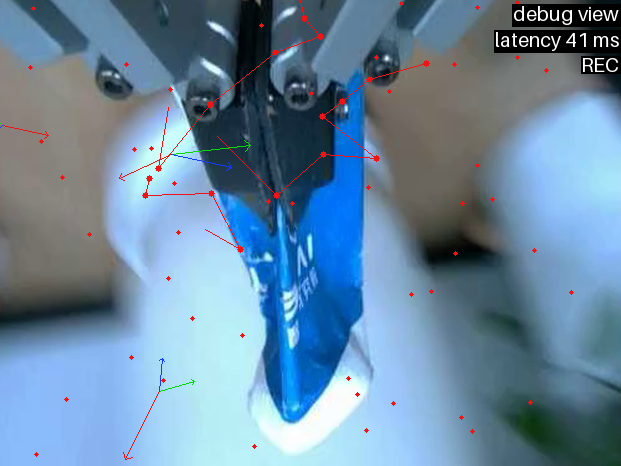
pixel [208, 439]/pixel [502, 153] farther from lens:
Pixel [502, 153]
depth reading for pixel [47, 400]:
0.76 meters
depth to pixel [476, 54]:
0.59 meters
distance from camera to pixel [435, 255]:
1.10 meters
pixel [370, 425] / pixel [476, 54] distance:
0.46 meters
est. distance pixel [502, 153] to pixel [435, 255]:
0.33 meters
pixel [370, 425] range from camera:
0.35 meters
